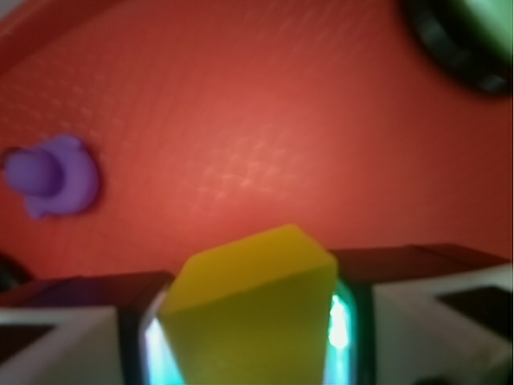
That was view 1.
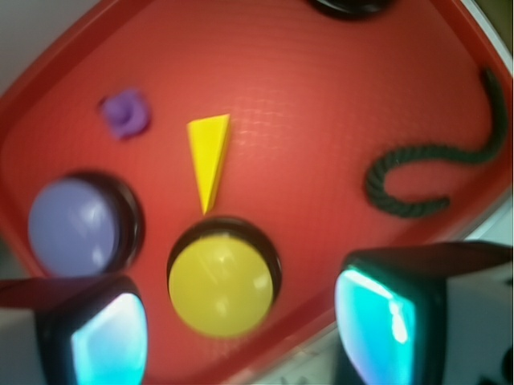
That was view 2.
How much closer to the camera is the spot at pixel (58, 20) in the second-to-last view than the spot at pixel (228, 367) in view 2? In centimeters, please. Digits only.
10.1
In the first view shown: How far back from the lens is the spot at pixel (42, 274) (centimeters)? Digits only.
11.4
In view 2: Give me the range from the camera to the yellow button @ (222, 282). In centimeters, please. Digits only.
17.8
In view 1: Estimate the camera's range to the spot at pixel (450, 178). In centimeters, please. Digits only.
11.0
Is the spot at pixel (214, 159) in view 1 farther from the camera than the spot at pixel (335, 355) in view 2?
no
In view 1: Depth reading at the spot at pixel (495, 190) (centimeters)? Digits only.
10.9
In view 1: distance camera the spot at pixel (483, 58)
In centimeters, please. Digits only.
9.3
